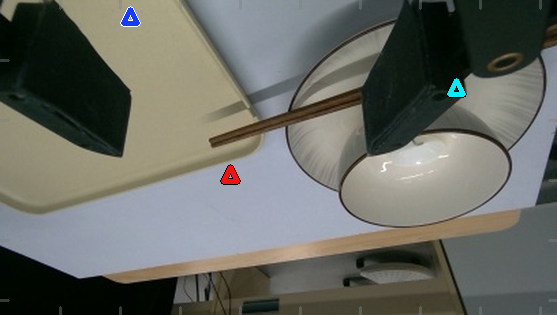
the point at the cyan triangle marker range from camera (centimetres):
6.1
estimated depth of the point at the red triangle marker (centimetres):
32.8
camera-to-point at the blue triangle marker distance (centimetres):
20.3
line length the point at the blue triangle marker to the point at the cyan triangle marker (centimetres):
21.6
